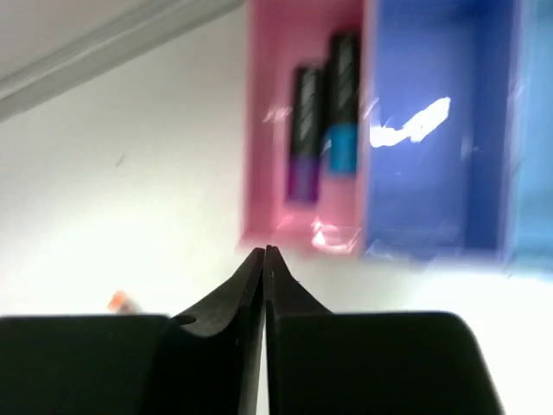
Q: The point at (x=200, y=137) — depth? No need to be exact.
A: 29 cm
Q: Estimate depth: the point at (x=38, y=306). No need to be exact.
A: 35 cm
Q: Depth estimate for the point at (x=269, y=261), please. No need to be exact.
A: 12 cm
Q: How far apart are the point at (x=520, y=169) and the point at (x=38, y=306) in real space, point to point? No need to be exact.
A: 45 cm
Q: Along the viewing direction, how far away is the point at (x=118, y=120)? No need to be exact.
A: 31 cm
Q: Could you tell me how far apart the point at (x=477, y=139) and the point at (x=118, y=120) really are? No need to be exact.
A: 29 cm
Q: Of the point at (x=150, y=229) and the point at (x=477, y=139), which lies nearer to the camera?
A: the point at (x=477, y=139)
